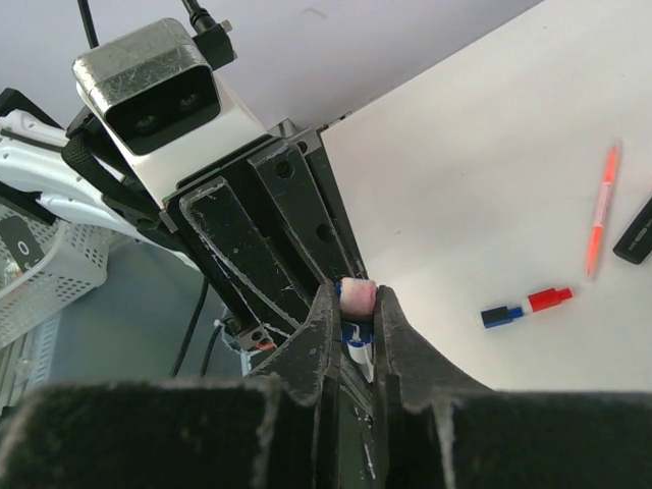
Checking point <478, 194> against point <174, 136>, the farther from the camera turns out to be point <478, 194>.
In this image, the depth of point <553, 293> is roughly 36 centimeters.
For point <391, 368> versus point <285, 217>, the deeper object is point <285, 217>.
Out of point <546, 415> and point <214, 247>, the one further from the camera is point <214, 247>.
